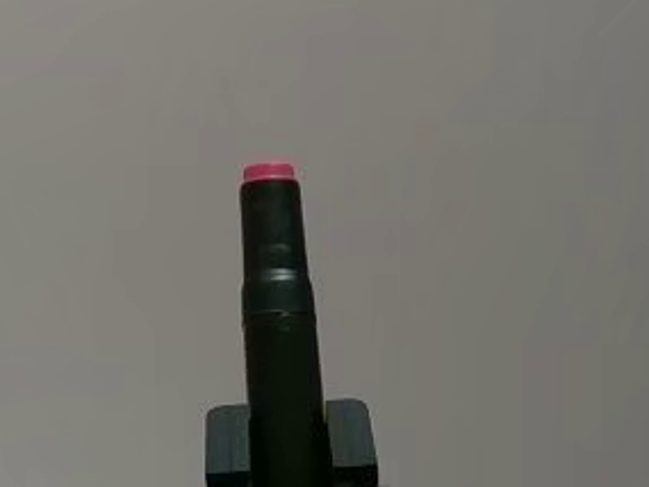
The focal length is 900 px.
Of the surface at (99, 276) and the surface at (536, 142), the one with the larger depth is the surface at (99, 276).
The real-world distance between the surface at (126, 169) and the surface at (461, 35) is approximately 16 centimeters.
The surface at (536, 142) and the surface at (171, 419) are 21 centimeters apart.
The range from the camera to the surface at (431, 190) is 37 centimeters.
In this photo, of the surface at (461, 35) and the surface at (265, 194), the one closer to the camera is the surface at (265, 194).
